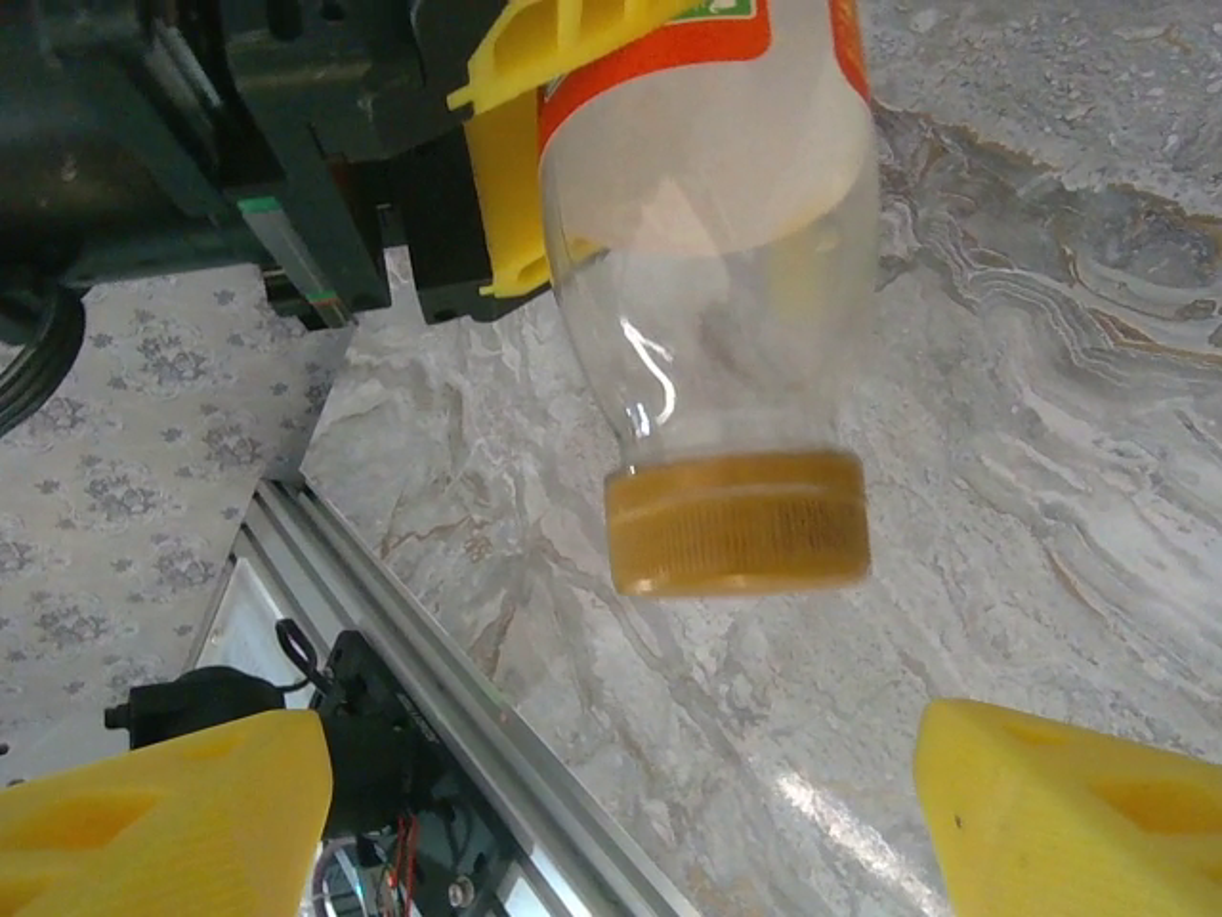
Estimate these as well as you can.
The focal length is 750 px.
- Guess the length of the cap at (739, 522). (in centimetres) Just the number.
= 3.7
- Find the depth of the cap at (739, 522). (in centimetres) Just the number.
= 9.9
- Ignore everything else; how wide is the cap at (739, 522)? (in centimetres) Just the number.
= 1.9
